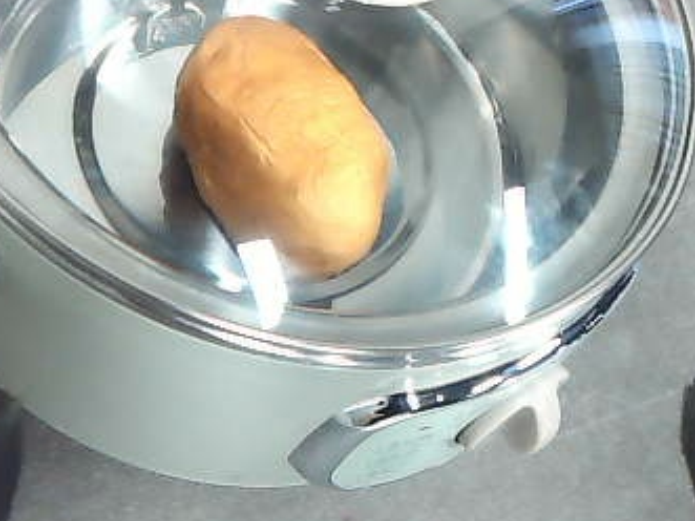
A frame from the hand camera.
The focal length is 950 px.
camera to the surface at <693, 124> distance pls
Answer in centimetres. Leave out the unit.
28.8
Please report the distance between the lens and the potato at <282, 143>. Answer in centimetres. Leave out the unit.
29.1
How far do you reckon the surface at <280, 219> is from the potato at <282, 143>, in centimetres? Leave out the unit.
2.4
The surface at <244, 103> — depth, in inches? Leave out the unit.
11.5
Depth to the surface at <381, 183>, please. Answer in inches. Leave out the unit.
12.1
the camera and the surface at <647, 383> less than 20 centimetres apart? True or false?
False
